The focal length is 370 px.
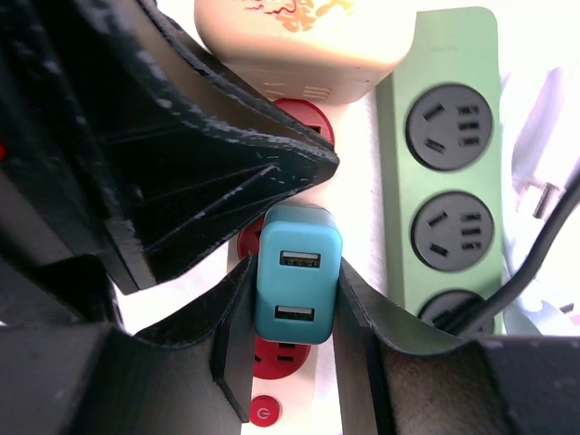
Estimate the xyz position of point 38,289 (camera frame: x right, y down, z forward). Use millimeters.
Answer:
(-45, 13, 66)

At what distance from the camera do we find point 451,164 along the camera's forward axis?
0.155 metres

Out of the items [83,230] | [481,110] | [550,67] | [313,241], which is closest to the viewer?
[83,230]

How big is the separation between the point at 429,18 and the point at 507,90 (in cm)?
5.9

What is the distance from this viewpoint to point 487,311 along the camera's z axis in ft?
0.542

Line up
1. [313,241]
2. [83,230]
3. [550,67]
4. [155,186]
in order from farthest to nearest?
1. [550,67]
2. [313,241]
3. [155,186]
4. [83,230]

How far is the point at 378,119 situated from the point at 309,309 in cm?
12.2

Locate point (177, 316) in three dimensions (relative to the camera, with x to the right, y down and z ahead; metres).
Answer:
(-0.026, 0.023, 0.084)

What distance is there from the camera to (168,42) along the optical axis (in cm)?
8.2

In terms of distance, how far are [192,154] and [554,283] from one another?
0.203m

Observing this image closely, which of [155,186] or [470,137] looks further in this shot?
[470,137]

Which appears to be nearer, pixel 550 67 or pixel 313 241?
pixel 313 241

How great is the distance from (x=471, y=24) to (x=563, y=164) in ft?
0.253

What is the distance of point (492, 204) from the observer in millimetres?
160

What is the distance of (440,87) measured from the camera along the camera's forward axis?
0.148 metres

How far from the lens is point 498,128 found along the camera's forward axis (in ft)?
0.504

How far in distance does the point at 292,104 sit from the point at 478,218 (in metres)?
0.096

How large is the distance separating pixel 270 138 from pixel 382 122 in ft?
0.296

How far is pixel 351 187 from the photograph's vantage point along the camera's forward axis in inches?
7.39

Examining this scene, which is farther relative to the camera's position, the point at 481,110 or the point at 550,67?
the point at 550,67

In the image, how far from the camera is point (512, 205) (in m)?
0.182

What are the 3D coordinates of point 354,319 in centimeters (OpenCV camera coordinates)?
(1.5, 2.4, 8.6)

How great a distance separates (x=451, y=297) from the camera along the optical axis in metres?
0.165
